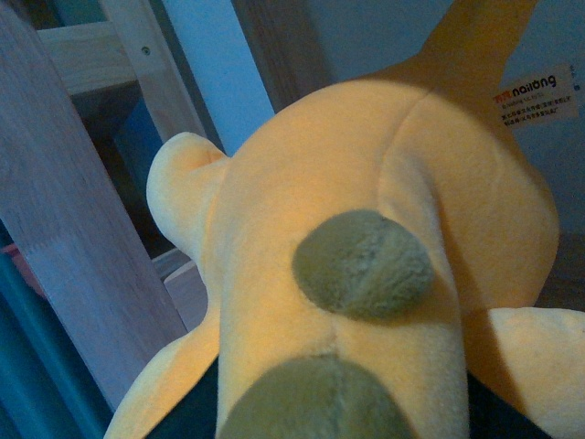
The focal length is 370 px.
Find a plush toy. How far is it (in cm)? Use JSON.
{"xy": [365, 183], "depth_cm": 7.5}
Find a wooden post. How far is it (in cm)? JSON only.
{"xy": [73, 229], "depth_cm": 24.4}
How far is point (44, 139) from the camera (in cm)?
23.6
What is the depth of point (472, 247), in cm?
10.0
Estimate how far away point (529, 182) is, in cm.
11.3
